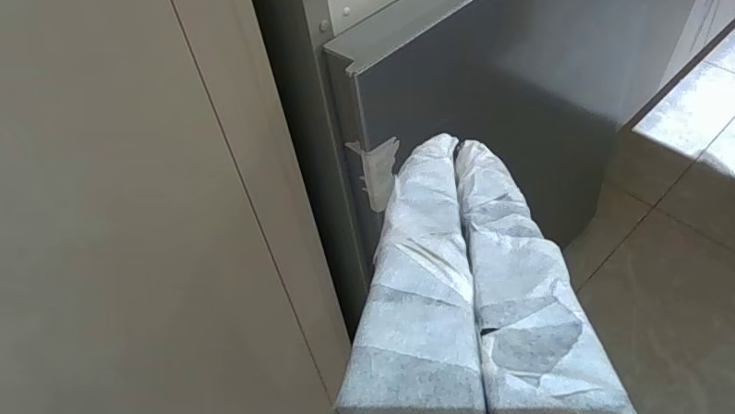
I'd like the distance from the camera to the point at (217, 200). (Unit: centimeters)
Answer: Roughly 65.8cm.
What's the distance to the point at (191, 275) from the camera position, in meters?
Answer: It's 0.684m away.
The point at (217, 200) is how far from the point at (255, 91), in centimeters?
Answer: Roughly 12.6cm in a straight line.
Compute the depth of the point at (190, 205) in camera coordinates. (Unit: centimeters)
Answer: It's 63.5cm away.
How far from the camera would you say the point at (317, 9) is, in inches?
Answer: That's 22.7in.
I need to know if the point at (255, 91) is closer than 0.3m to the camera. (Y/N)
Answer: N
